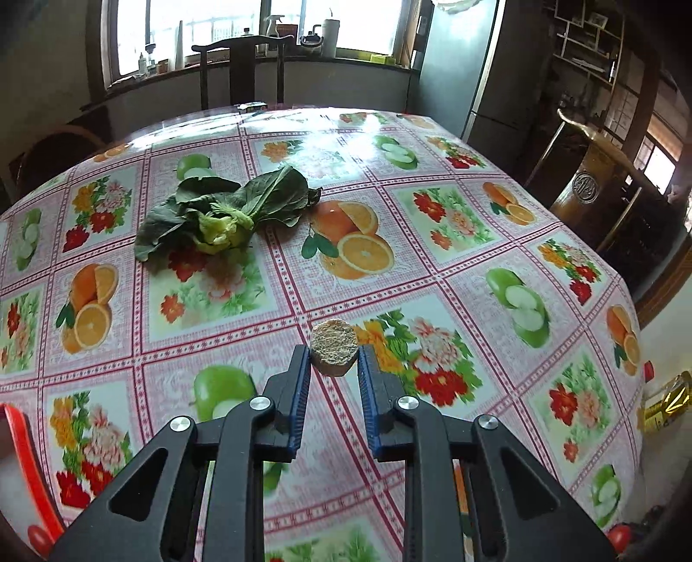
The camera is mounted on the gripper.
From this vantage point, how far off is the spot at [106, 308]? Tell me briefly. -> Maybe 6.3 inches.
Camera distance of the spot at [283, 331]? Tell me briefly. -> Approximately 6.9 inches.
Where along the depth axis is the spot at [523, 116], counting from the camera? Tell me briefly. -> Estimated at 37.9 inches.
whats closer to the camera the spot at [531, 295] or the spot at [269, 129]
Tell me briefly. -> Going with the spot at [531, 295].
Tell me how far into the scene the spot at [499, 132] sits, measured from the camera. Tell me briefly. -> Looks like 40.5 inches.
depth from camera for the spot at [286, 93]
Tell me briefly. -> Roughly 42.3 inches from the viewpoint.
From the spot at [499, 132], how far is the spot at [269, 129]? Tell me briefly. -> It's about 52.7 inches.
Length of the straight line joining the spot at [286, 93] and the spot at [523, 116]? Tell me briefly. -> Best guess: 50.6 inches.
